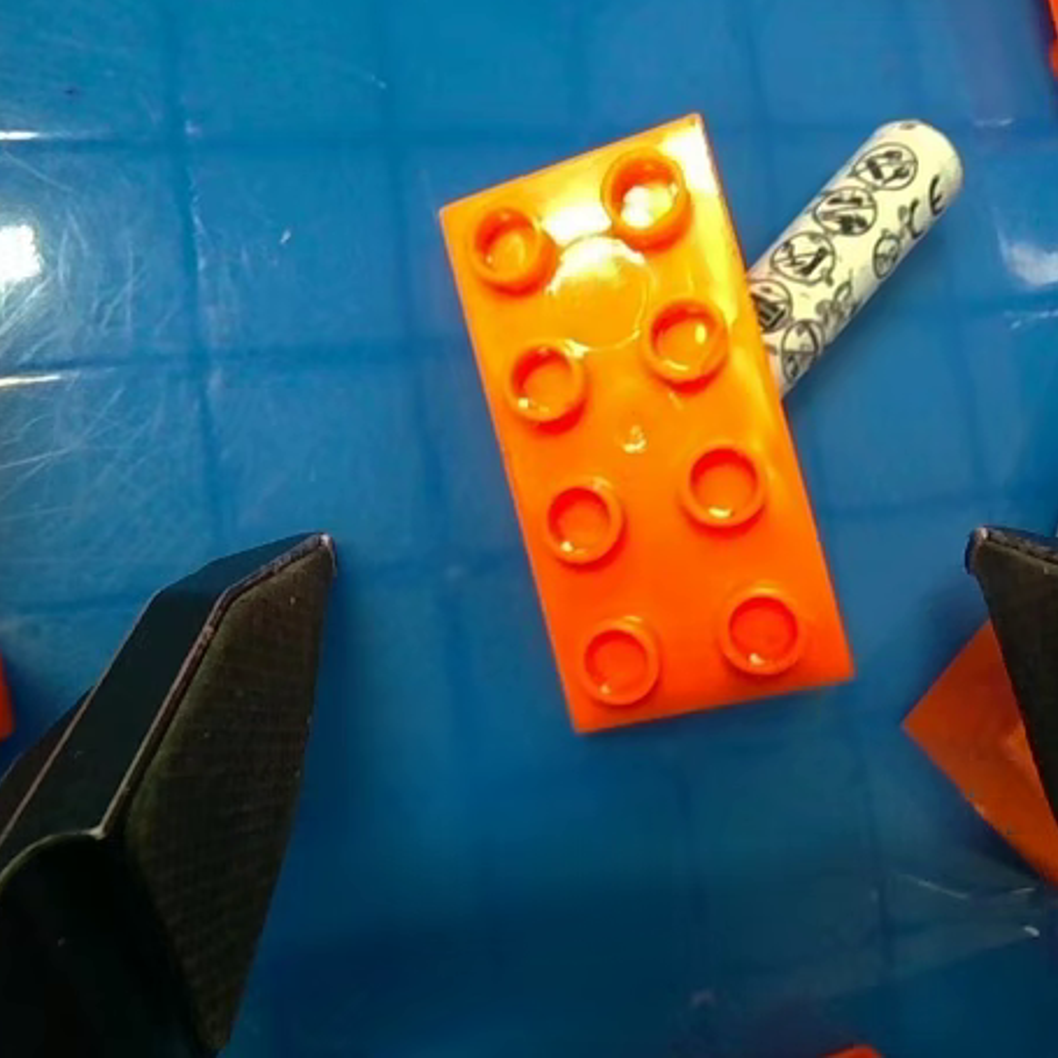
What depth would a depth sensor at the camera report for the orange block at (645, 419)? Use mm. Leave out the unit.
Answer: 98
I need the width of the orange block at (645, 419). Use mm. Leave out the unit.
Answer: 30
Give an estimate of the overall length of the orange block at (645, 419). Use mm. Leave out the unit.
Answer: 61
